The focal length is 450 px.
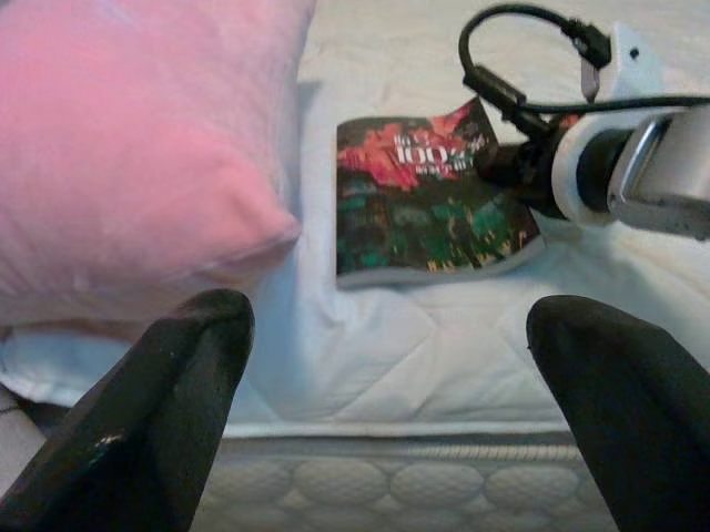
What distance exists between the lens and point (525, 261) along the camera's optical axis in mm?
311

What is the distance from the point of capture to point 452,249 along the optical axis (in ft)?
1.04

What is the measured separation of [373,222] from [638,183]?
0.17 metres

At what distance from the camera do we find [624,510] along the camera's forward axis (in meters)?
0.07

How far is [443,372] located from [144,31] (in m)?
0.27

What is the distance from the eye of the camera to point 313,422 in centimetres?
29.3

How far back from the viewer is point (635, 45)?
252 millimetres

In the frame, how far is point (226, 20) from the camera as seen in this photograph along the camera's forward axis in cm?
30.0

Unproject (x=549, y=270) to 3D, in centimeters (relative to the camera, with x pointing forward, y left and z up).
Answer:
(31.5, -13.1, -0.3)

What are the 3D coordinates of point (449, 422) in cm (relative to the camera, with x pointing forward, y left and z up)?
(29.3, -5.7, -10.1)

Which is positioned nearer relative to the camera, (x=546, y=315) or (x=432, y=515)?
(x=546, y=315)

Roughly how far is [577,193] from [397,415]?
17.2 cm

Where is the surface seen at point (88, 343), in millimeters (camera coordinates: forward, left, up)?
(271, 164, -46)

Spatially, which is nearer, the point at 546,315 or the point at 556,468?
the point at 546,315

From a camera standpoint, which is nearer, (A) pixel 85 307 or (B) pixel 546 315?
(B) pixel 546 315

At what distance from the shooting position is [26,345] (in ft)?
0.86

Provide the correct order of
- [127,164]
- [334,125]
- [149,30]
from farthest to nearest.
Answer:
[334,125]
[149,30]
[127,164]

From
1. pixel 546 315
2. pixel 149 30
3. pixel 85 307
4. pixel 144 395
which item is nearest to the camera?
pixel 144 395

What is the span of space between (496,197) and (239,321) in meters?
0.29

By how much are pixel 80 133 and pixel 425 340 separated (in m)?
0.22

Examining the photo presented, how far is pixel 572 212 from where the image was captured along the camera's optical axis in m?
0.27

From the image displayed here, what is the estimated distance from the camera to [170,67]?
0.25 meters

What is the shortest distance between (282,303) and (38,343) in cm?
14.4
